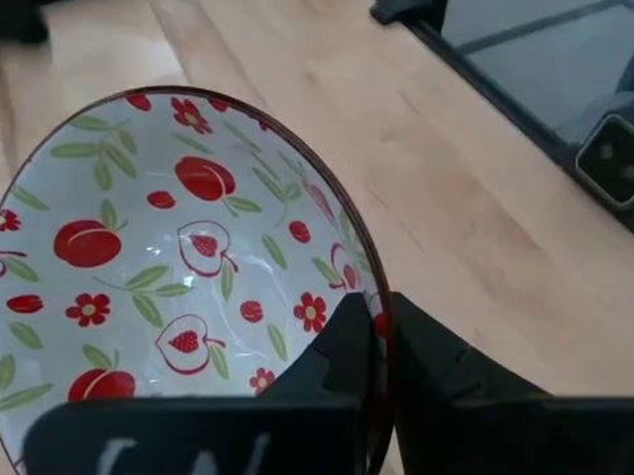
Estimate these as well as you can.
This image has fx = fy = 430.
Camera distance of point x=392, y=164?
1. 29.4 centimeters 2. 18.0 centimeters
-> 1
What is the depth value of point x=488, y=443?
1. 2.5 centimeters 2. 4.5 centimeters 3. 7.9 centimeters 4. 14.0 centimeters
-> 2
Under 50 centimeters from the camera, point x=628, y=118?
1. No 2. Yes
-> 2
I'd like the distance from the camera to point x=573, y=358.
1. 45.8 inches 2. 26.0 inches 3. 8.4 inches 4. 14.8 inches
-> 3
